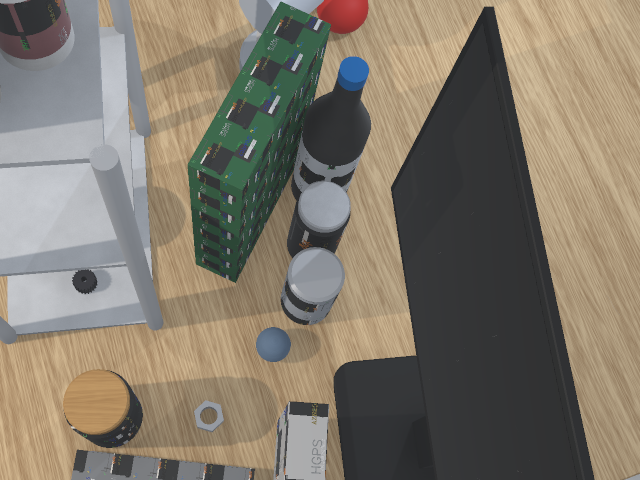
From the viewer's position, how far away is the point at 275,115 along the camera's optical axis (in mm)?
774

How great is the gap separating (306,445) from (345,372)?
204 millimetres

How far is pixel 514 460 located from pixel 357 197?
523 mm

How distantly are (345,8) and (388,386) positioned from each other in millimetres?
517

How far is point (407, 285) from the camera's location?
3.057 feet

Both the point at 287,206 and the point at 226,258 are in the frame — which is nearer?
the point at 226,258

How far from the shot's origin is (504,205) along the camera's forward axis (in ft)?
2.038

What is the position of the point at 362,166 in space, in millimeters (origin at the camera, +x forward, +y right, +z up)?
(1111, 58, 101)

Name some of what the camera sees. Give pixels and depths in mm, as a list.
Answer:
- ball (273, 344): 972 mm

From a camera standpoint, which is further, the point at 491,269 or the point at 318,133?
the point at 318,133

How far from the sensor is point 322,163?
0.940 metres

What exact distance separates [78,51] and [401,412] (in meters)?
0.610

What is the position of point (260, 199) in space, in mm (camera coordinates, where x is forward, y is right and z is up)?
(898, -66, 45)

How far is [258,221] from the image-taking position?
3.192 ft

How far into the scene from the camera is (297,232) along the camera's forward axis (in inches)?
37.96

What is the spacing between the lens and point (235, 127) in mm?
765

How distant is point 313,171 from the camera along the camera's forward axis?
3.183 ft

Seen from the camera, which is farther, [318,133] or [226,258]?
[226,258]
